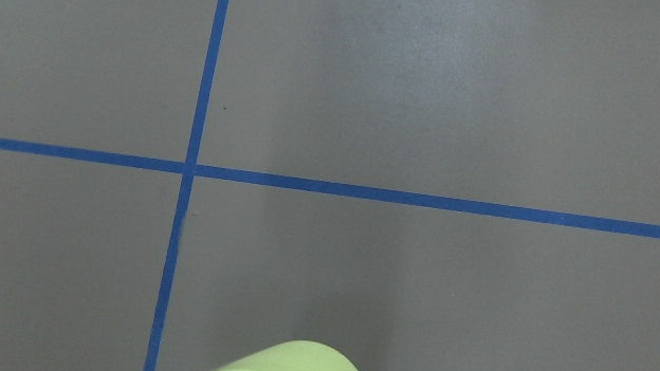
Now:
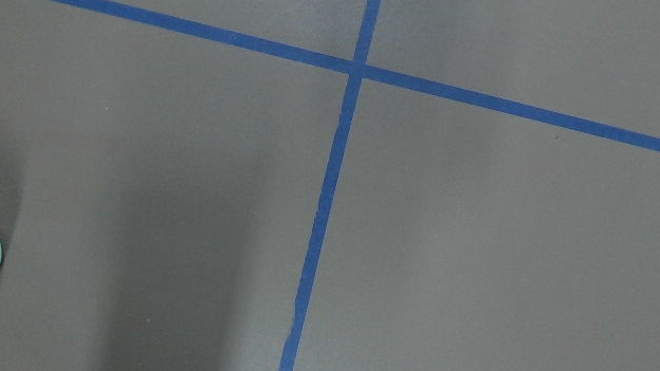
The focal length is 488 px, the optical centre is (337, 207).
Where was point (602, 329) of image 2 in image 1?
out of view
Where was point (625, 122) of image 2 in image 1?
out of view
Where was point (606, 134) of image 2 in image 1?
out of view
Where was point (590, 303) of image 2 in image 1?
out of view
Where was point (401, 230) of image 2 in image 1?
out of view
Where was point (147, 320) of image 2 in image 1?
out of view
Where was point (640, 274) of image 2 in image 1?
out of view
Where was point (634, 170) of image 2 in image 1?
out of view
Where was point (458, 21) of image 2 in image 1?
out of view
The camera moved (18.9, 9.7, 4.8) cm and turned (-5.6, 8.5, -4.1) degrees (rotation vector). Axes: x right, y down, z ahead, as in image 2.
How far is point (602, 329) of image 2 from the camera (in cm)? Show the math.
Match in image 1: out of view, so can't triangulate
Estimated depth: about 37.5 cm
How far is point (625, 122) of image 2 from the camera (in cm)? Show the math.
Match in image 1: out of view, so can't triangulate
Estimated depth: about 37.8 cm
